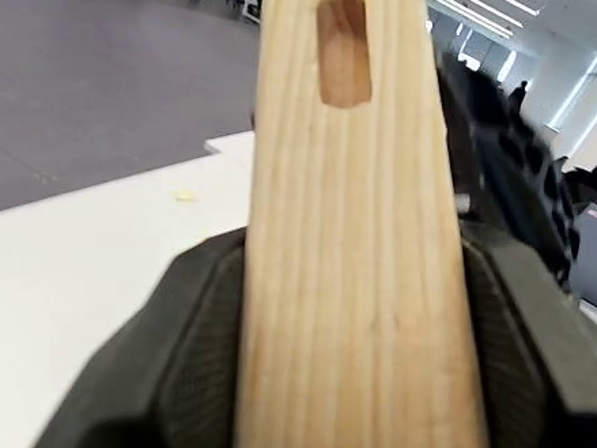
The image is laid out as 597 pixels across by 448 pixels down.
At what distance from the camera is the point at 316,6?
0.095 metres

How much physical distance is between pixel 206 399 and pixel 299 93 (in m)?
0.062

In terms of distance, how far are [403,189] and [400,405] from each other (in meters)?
0.038

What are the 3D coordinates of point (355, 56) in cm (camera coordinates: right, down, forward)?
(1.3, -3.9, 9.3)

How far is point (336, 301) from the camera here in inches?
2.83

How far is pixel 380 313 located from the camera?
0.070 metres

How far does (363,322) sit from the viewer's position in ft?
0.230

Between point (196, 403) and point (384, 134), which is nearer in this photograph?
point (196, 403)

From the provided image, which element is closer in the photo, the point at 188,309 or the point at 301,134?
the point at 188,309

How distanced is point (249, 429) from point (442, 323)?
3.6 cm

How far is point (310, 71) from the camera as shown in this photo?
90mm

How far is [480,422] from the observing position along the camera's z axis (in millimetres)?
63

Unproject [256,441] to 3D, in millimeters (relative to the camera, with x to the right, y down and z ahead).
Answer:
(-7, 35, 67)

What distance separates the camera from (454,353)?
6.6 cm

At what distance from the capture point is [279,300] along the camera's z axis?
0.242 feet

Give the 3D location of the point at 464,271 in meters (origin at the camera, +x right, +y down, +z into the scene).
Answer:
(0.030, 0.009, 0.071)

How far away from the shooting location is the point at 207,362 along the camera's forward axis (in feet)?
0.207

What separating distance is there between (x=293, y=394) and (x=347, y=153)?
4.6cm
